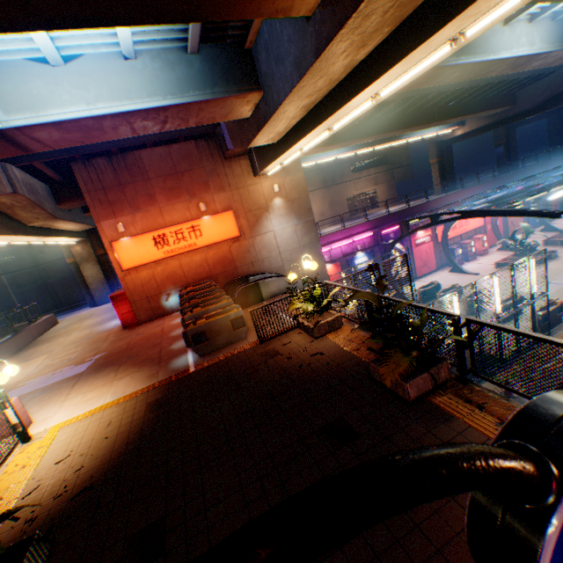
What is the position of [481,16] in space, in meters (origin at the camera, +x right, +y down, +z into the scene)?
(3.60, -4.78, 5.07)

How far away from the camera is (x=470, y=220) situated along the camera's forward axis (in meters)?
29.6

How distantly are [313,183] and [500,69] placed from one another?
105ft

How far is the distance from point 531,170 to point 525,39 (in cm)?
2613

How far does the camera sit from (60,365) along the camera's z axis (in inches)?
500

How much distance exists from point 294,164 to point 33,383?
17105 millimetres

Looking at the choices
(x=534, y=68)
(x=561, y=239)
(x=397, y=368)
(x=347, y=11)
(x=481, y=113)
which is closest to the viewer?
(x=397, y=368)

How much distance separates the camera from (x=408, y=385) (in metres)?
4.98

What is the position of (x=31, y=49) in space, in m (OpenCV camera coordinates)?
(-6.07, -5.62, 6.82)

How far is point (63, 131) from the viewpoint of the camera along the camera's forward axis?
8.07 meters

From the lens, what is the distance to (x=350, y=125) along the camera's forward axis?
74.6 feet

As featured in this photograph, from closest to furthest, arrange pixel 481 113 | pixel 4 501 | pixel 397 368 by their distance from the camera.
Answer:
pixel 397 368 < pixel 4 501 < pixel 481 113

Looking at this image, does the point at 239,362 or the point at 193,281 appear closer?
the point at 239,362

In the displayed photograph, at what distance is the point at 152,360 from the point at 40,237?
1283 centimetres

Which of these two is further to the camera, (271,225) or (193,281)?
(271,225)

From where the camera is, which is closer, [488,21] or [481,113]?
[488,21]

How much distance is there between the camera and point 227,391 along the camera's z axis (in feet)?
23.1

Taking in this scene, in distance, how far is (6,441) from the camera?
7.11m

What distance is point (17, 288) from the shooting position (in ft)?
110

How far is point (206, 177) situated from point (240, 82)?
778cm

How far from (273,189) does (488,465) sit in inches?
713

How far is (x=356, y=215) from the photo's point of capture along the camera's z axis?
48.6 metres

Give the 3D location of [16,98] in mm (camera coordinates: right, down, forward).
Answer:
(-6684, -4622, 7094)
